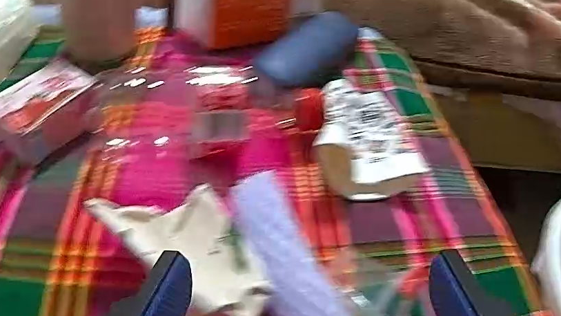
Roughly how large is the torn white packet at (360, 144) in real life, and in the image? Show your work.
Physical span ≈ 9.1 cm
Edge pixels: (328, 84), (389, 197)
Apparent span = √((389 − 328)² + (197 − 84)²) = 128 px
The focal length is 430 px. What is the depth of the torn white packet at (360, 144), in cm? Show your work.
Distance from the camera = focal length × physical span ÷ apparent span = 430 × 9.1 ÷ 128 = 30.6 cm
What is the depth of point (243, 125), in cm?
25.7
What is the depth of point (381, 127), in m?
0.306
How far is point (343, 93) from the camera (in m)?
0.302
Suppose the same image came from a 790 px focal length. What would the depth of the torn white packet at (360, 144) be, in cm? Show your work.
Distance from the camera = focal length × physical span ÷ apparent span = 790 × 9.1 ÷ 128 = 56.2 cm
